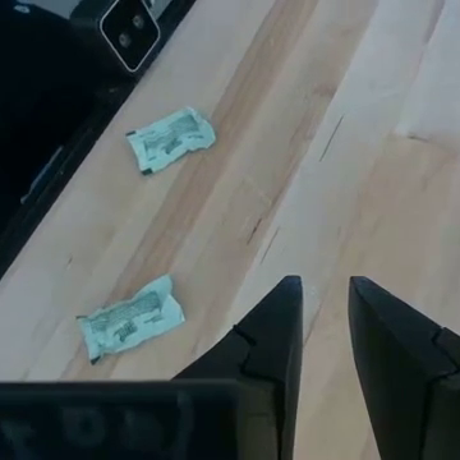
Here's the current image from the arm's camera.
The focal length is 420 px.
Longest visible extent of the pale green packet @ (x=130, y=321)?
1) 5 cm 2) 3 cm
1
is the pale green packet @ (x=130, y=321) over 5 cm wide
1) No 2) Yes
1
